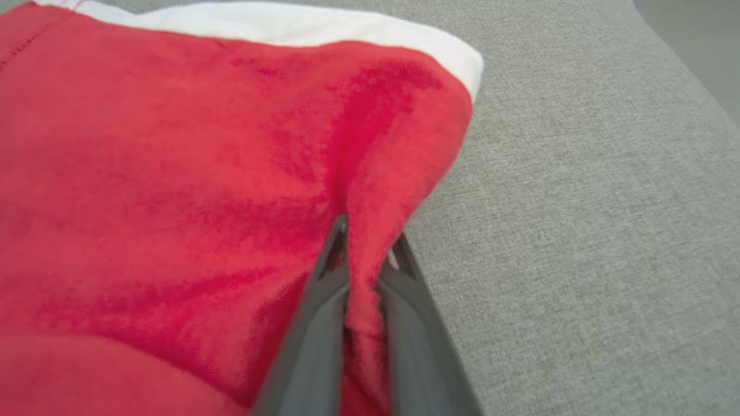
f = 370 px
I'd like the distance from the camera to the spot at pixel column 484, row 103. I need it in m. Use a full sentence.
The range from the camera to the spot at pixel column 484, row 103 is 0.171 m.
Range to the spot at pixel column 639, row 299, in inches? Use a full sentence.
The spot at pixel column 639, row 299 is at a depth of 5.5 in.
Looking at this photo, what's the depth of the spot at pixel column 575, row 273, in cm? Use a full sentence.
The spot at pixel column 575, row 273 appears at a camera distance of 14.2 cm.
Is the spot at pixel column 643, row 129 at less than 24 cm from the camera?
yes
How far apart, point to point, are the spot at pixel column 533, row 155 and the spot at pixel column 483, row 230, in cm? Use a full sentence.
Going straight from the spot at pixel column 533, row 155 to the spot at pixel column 483, row 230 covers 4.5 cm.
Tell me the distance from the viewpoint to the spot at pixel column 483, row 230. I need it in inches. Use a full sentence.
The range from the camera to the spot at pixel column 483, row 230 is 5.7 in.
